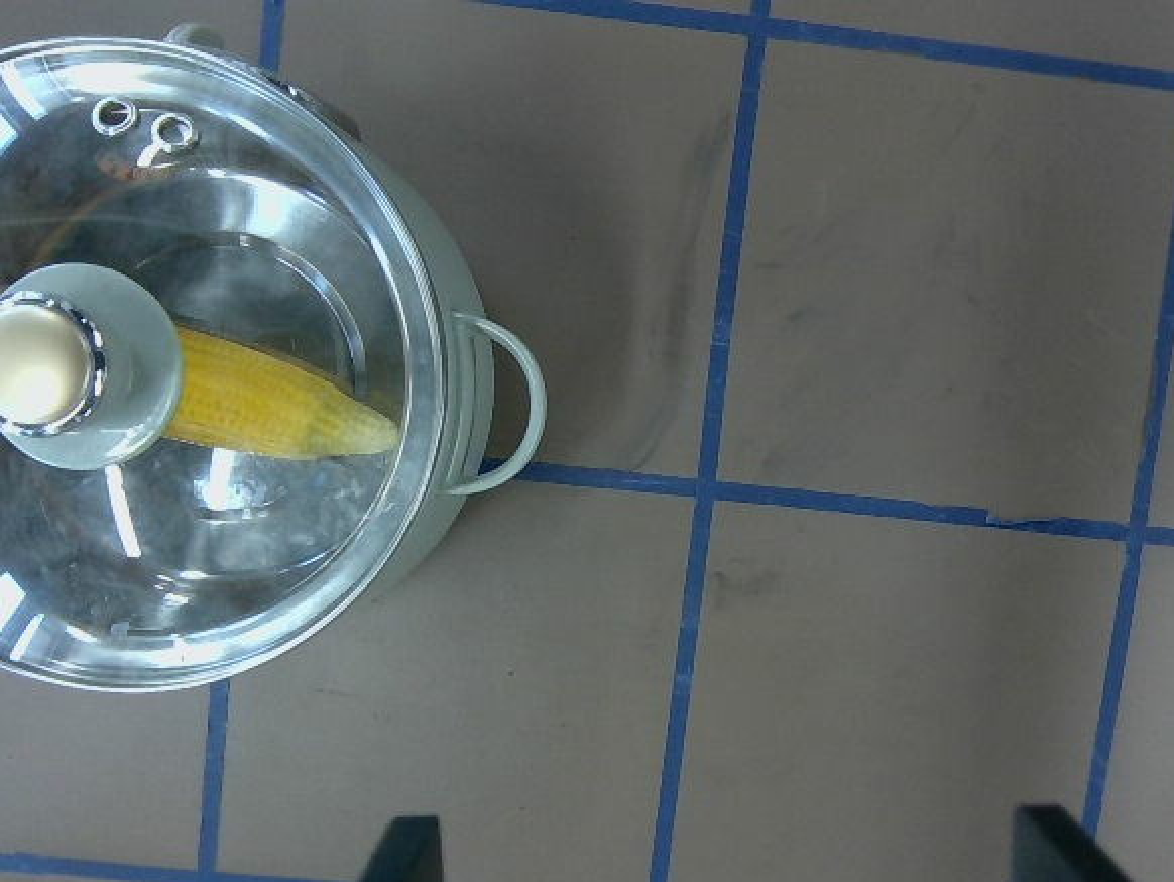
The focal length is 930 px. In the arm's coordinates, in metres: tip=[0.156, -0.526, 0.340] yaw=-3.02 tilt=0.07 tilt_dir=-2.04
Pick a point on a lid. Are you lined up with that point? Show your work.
Lid: at (224, 547)
Going straight down, the gripper lands at: (651, 571)
Error right in the picture ≈ -0.191 m
Error up in the picture ≈ 0.024 m
Picture right, in the arm's axes = (cos(yaw), sin(yaw)) = (cos(-3.02), sin(-3.02)) = (-0.993, -0.121)
Picture up, in the arm's axes = (-sin(yaw), cos(yaw)) = (0.121, -0.993)
Move = error right × picture right + error up × picture up = -0.191 × (-0.993, -0.121) + 0.024 × (0.121, -0.993) = (0.193, -0.001) m
Goal = tip + move = (0.156, -0.526) + (0.193, -0.001) = (0.349, -0.527) m
Distance to move = √(0.193² + (-0.001)²) = 0.193 m
Lined up (within 0.02 m)? 0.193 ≥ 0.02, so no
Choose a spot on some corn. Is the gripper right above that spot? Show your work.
Corn: at (305, 396)
Going straight down, the gripper lands at: (651, 571)
Error right in the picture ≈ -0.149 m
Error up in the picture ≈ 0.090 m
Picture right, in the arm's axes = (cos(yaw), sin(yaw)) = (cos(-3.02), sin(-3.02)) = (-0.993, -0.121)
Picture up, in the arm's axes = (-sin(yaw), cos(yaw)) = (0.121, -0.993)
Move = error right × picture right + error up × picture up = -0.149 × (-0.993, -0.121) + 0.090 × (0.121, -0.993) = (0.159, -0.071) m
Goal = tip + move = (0.156, -0.526) + (0.159, -0.071) = (0.315, -0.597) m
Distance to move = √(0.159² + (-0.071)²) = 0.174 m
Lined up (within 0.02 m)? 0.174 ≥ 0.02, so no
